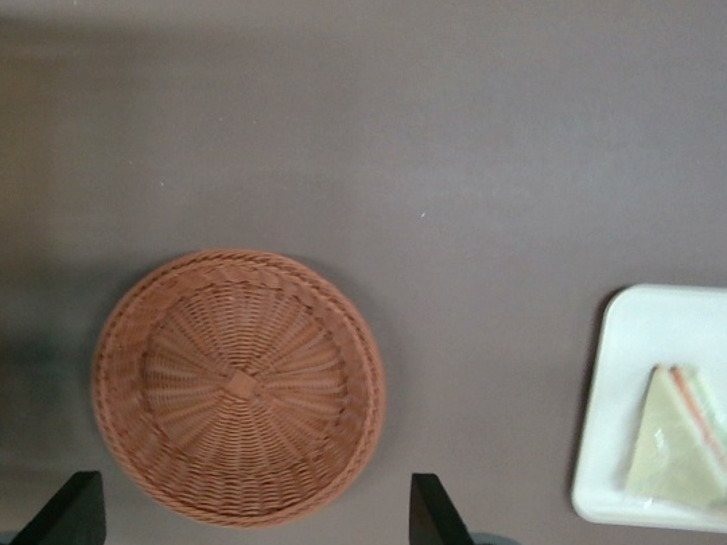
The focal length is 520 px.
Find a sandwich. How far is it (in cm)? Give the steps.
Position in the image: (677, 442)
Opposite edges: (674, 505), (698, 375)
Apparent size = sqrt((698 - 674)^2 + (505 - 375)^2) = 132 px
Actual size ≈ 15.0 cm
Distance from the camera = focal length * actual size / apparent size = 520 * 15.0 / 132 = 59.1 cm
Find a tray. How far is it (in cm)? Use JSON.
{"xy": [640, 374], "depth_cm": 54.8}
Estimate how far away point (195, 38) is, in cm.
50.5
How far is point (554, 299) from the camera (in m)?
0.538
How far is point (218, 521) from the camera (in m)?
0.547
